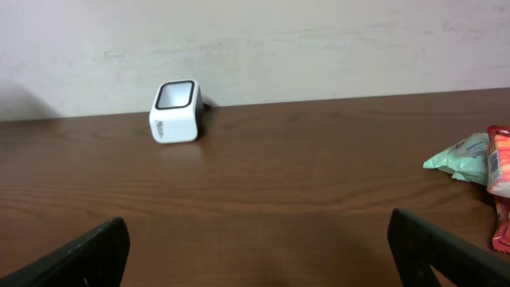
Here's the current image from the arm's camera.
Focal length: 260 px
how much left or right till im lined up with the teal packet at pixel [460, 160]
In meters, please. Answer in JSON. Positive means right.

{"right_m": 0.268}

In the direction the fingers point, how far is the teal packet at pixel [460, 160] ahead of the jaws? In meters, please. Answer in JSON.

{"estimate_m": 0.221}

